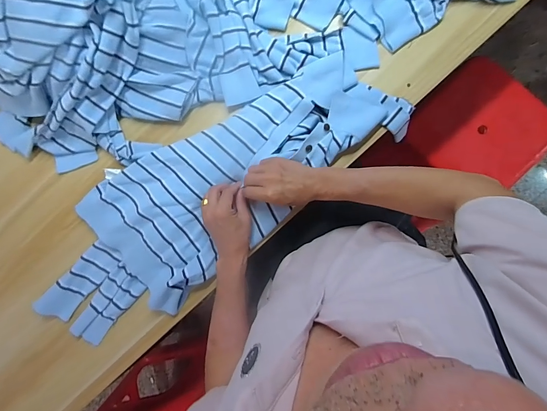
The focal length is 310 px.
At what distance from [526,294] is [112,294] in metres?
0.645

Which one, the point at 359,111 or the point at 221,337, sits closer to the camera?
the point at 221,337

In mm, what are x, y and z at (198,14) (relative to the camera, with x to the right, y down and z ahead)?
(-141, -361, 587)

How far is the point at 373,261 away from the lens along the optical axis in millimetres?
367

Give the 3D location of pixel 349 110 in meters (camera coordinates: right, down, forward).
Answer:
(0.143, -0.177, 0.578)

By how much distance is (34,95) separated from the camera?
594 mm

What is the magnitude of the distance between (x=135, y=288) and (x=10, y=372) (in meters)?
0.291

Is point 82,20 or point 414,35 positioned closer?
point 82,20

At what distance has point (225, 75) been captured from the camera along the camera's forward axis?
1.973 ft

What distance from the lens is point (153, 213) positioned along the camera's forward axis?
23.02 inches

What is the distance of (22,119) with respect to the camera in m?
0.655

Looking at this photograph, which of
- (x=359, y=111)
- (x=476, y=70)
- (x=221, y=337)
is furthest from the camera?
(x=476, y=70)

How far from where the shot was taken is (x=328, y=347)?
0.856 ft

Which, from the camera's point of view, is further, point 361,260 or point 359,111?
point 359,111

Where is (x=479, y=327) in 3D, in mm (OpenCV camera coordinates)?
(156, 92, 234)

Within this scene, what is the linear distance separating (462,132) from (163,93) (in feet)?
2.381

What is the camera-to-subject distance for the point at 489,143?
2.584ft

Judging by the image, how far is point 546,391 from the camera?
19.2 centimetres

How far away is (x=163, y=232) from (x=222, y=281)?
14.9cm

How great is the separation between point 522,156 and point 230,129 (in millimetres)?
738

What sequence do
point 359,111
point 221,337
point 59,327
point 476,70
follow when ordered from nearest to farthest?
1. point 221,337
2. point 359,111
3. point 59,327
4. point 476,70

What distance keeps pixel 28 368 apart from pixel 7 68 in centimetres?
58.0

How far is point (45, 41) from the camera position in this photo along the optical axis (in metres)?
0.538
